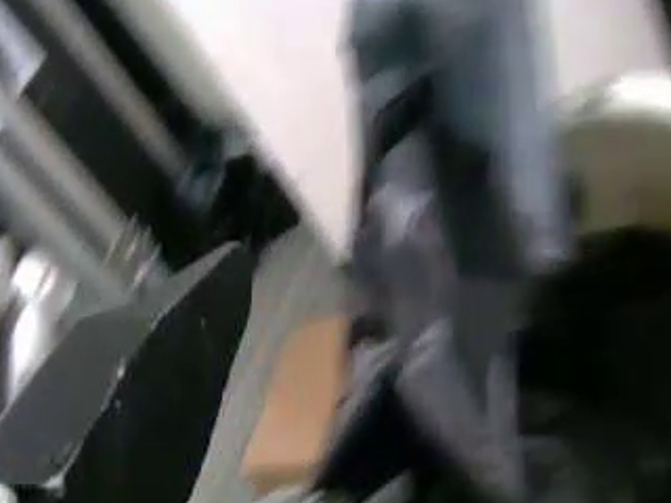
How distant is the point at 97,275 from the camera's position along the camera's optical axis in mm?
1348

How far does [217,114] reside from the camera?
1.37m

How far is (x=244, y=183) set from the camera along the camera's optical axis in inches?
53.31

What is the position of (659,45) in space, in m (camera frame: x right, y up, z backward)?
(0.263, 0.127, -0.518)

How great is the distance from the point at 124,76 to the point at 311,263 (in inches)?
16.93

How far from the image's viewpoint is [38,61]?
1.23 metres

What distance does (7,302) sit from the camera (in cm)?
195.9

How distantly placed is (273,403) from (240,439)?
12.7 cm

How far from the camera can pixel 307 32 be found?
2.554 ft

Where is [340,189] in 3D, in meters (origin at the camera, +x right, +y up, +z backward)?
(0.011, 0.064, -0.946)

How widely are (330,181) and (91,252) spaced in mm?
569

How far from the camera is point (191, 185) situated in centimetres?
130.3

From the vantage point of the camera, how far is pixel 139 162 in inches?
53.37

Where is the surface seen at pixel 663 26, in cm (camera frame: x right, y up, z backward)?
(23.5, 12.2, -45.6)

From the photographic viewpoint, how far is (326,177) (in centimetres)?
94.6
